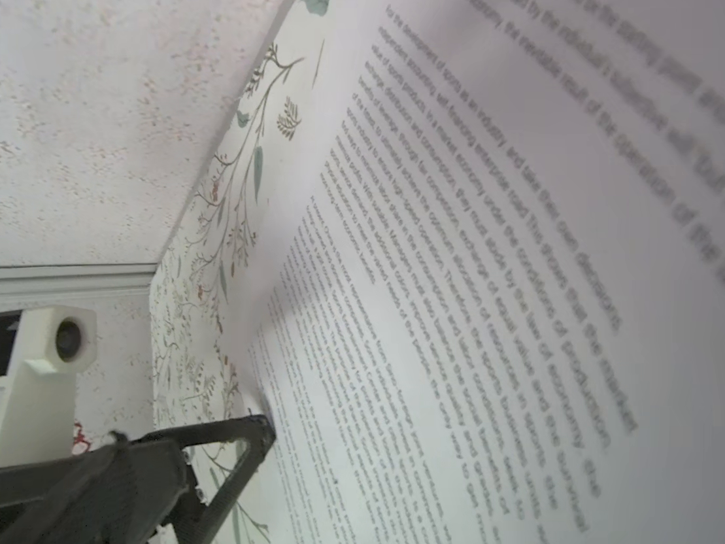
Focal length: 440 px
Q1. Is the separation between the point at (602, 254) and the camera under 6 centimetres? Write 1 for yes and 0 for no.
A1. 0

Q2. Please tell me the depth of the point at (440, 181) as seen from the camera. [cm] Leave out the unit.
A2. 13.4

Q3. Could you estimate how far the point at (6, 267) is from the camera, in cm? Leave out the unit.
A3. 58.1

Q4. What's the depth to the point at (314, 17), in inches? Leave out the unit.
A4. 7.6

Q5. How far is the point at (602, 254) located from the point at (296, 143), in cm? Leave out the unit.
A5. 15.6

